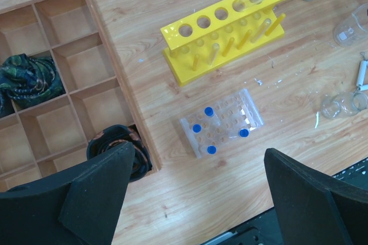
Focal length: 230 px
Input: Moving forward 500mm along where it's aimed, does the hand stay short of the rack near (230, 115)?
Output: no
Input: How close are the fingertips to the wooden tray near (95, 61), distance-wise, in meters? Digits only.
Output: 0.356
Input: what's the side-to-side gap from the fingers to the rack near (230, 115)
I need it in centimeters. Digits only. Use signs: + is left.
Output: -5.4
